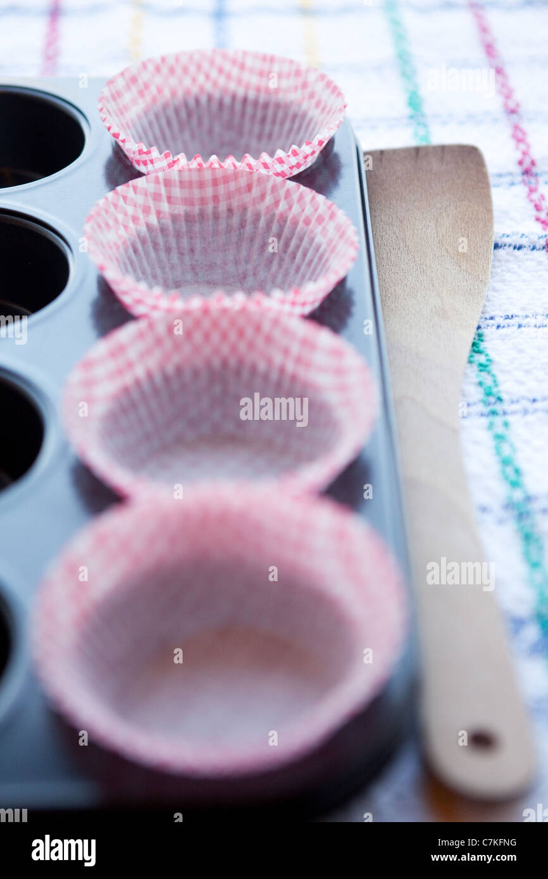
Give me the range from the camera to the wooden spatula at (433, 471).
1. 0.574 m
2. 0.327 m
2
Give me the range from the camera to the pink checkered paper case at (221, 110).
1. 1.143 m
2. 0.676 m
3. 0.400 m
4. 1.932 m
3
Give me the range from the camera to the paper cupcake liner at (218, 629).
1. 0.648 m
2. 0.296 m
2
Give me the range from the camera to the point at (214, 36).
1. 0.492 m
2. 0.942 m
1
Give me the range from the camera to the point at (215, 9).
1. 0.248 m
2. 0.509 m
2
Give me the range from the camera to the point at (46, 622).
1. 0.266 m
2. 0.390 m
1
